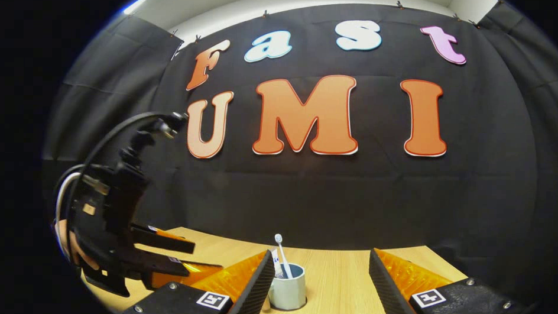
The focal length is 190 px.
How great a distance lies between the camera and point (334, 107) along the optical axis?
58.5 centimetres

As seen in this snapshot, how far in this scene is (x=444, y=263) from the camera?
0.952ft

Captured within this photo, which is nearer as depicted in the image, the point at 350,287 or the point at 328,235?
the point at 350,287

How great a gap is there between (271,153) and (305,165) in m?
0.132

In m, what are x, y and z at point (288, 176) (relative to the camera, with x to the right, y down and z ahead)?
(0.033, 0.075, 0.644)

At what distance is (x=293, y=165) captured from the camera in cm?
63.8

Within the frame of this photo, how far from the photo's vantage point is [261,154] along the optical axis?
689 millimetres

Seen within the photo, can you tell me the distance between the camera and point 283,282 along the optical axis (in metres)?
0.254

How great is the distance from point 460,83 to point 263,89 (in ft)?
2.502

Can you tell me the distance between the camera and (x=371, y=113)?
0.538 m

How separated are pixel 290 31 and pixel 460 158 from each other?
93.2 cm

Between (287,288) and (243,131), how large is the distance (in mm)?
616

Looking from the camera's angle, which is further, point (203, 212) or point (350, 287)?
point (203, 212)

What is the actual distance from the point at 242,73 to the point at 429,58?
779 mm

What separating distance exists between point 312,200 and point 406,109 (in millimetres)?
470

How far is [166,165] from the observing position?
0.898 metres

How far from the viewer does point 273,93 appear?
680 mm

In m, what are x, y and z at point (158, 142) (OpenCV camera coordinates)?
(-0.701, -0.109, 0.920)

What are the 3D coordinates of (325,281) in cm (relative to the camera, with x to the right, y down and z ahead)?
(9.4, 33.6, 35.0)

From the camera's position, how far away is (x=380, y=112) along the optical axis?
52.6 cm

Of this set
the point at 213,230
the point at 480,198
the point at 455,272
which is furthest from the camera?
the point at 213,230

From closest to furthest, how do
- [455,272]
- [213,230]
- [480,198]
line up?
[455,272] → [480,198] → [213,230]

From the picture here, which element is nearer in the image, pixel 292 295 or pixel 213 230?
pixel 292 295
